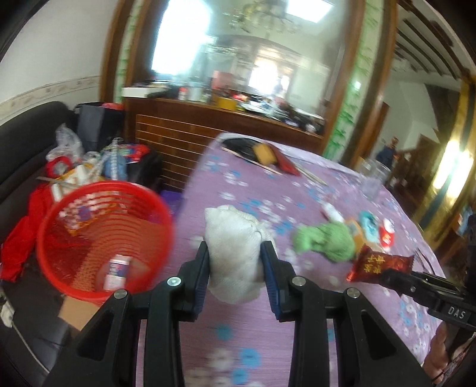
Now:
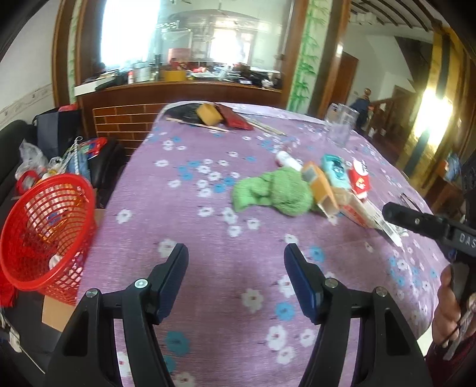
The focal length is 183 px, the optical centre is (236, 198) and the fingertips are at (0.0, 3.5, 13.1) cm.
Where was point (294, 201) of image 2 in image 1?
[341, 250]
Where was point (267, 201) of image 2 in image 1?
[320, 248]
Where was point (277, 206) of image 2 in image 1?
[328, 253]
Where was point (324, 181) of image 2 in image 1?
[361, 235]
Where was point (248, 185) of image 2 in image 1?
[309, 234]
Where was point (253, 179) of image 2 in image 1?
[311, 228]
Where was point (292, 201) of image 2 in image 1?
[340, 250]
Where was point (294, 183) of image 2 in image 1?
[344, 236]
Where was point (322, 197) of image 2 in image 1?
[359, 249]
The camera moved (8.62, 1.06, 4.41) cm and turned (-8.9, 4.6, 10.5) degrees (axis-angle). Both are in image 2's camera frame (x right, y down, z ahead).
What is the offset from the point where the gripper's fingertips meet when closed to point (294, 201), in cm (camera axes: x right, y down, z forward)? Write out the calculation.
Same point in image 1: (341, 250)
Lens distortion: too large to triangulate
Depth ≈ 24.3 cm
Right of the camera ≈ 8.0 cm
Down from the camera ≈ 0.3 cm
From the fingertips = (right, down, depth) - fingertips = (8.0, 0.3, 24.3) - (0.0, 3.5, 13.1) = (8.0, -3.2, 11.2) cm
Between the fingers? no
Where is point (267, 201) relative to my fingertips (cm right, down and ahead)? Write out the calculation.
Same point in image 1: (320, 248)
Lens distortion: too large to triangulate
Depth ≈ 26.6 cm
Right of the camera = (x - centre x) × depth / focal length = (267 - 236) × 26.6 / 183 = 4.5 cm
Down from the camera = (y - centre y) × depth / focal length = (201 - 198) × 26.6 / 183 = 0.4 cm
From the fingertips = (right, down, depth) - fingertips = (4.5, 0.4, 26.6) - (0.0, 3.5, 13.1) = (4.5, -3.1, 13.5) cm
Between the fingers? no
